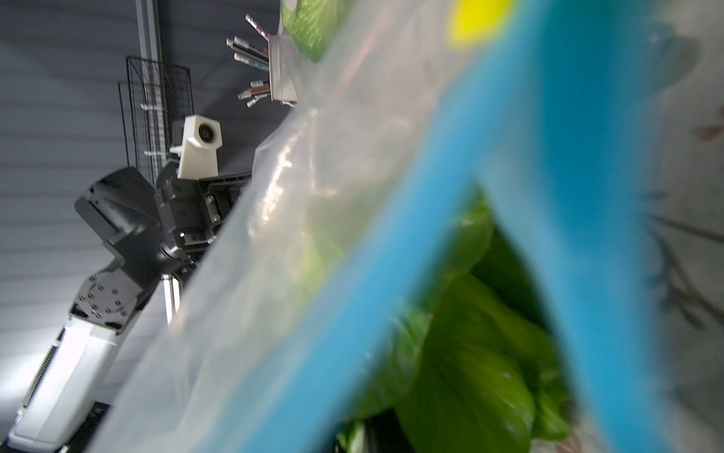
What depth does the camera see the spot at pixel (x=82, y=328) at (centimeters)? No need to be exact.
29 centimeters
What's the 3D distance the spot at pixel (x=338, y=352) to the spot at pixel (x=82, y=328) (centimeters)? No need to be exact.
38 centimeters
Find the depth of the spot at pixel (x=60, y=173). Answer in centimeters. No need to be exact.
53 centimeters
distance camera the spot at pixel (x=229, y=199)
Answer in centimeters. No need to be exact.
27 centimeters
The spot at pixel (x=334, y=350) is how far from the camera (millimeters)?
70 millimeters
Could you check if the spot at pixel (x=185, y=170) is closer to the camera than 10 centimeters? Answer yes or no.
no
